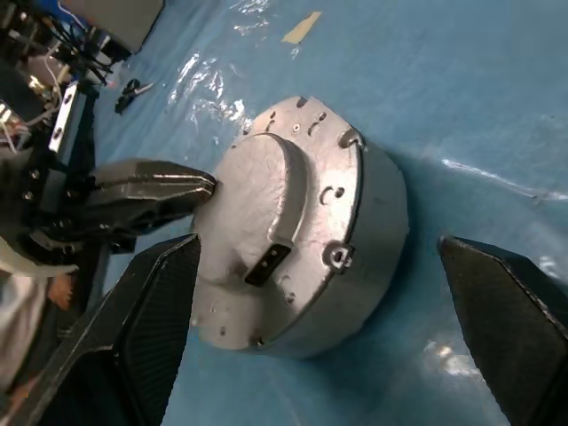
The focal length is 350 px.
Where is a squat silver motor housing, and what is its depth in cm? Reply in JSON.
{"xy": [303, 226], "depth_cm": 10.8}
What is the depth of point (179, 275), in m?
0.082
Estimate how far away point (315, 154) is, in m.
0.115
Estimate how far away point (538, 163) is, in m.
0.104
